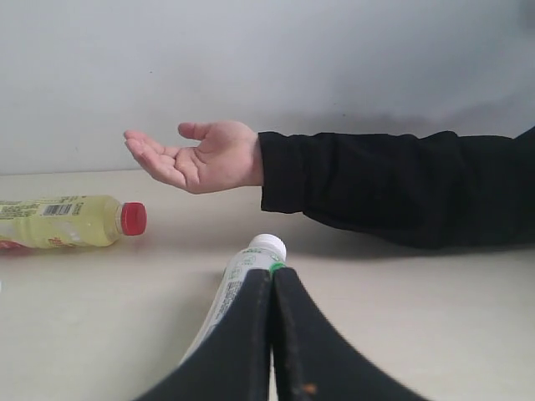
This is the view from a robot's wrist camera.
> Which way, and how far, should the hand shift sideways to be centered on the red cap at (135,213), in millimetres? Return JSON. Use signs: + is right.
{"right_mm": -156}
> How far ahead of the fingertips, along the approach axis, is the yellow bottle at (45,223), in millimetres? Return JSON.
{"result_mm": 335}
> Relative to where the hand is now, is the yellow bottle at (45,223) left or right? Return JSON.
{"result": "left"}
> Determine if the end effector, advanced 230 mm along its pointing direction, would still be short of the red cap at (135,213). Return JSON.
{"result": true}
